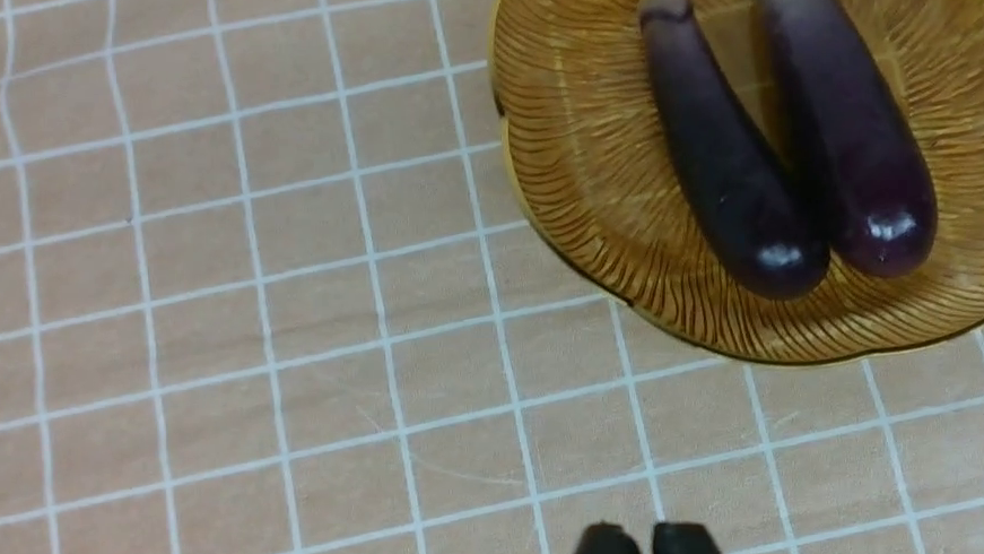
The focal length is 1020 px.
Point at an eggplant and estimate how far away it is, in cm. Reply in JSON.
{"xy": [867, 182], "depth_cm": 38.3}
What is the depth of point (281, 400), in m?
0.420
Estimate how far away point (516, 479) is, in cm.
40.8
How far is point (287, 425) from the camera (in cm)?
41.7
